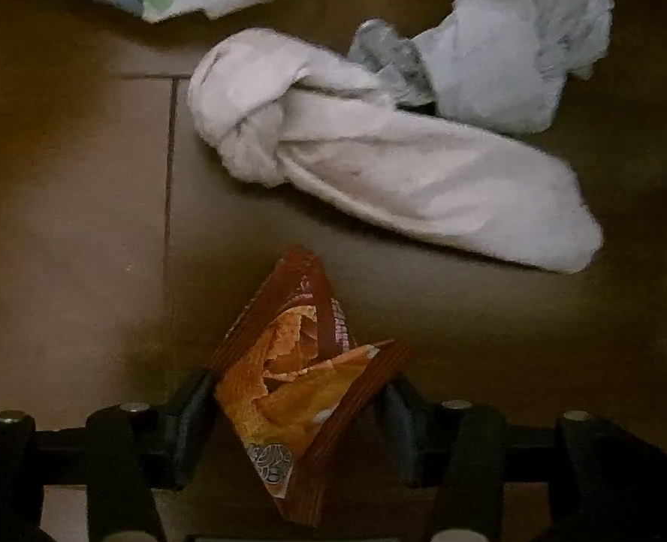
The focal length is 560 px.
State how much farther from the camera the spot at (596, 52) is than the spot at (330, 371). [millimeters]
70
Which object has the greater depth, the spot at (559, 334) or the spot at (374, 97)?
spot at (559, 334)
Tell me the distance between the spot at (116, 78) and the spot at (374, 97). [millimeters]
87
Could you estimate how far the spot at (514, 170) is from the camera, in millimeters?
175
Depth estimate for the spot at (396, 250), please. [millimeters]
190
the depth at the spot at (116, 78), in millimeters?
171
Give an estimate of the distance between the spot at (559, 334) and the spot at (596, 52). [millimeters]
112
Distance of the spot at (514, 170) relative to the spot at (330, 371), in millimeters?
95
